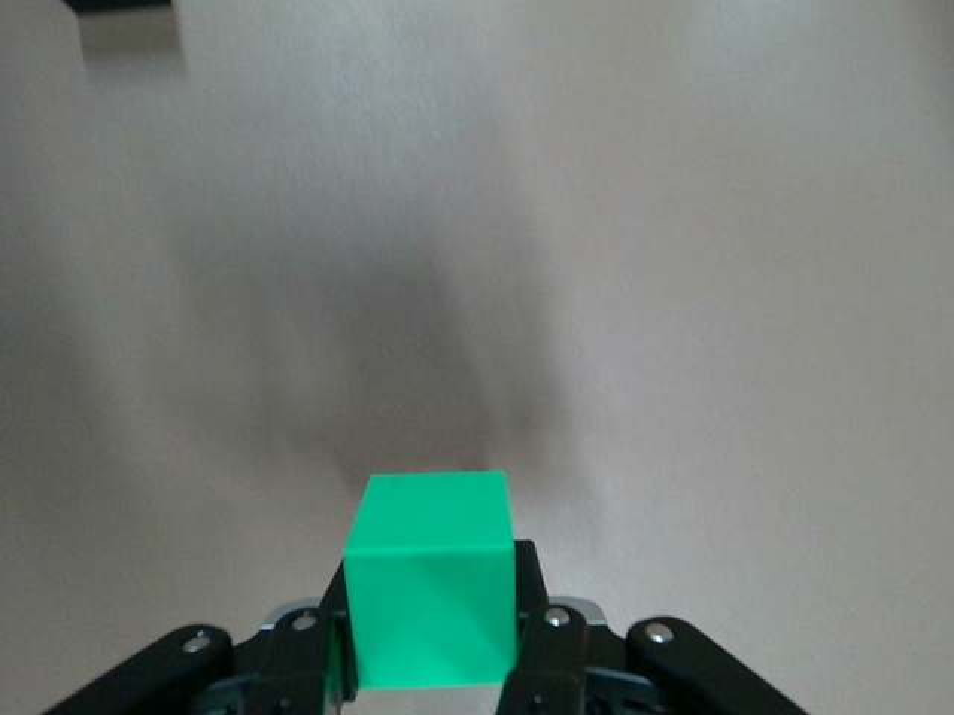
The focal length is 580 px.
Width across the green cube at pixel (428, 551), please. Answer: 4 centimetres
